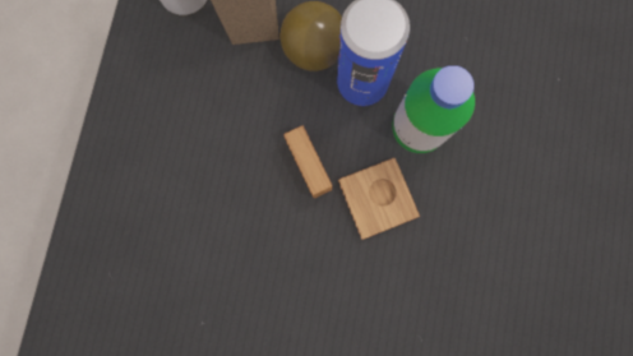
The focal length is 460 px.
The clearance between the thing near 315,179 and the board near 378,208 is 0.4 inches.
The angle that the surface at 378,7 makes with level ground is 0°.
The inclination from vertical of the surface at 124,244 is 90°.
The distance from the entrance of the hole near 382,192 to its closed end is 0.5 inches.
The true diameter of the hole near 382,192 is 1.1 inches.
